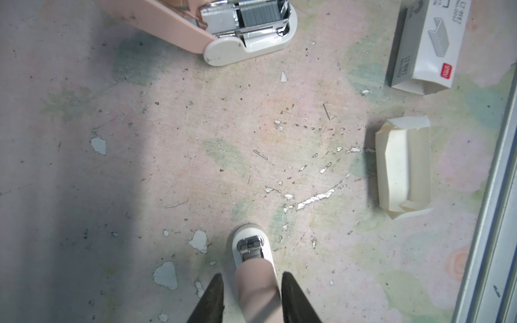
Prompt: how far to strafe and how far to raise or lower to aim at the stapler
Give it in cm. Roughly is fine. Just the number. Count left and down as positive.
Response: [1, -11]

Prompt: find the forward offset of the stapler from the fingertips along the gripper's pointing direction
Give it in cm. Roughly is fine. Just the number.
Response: 7

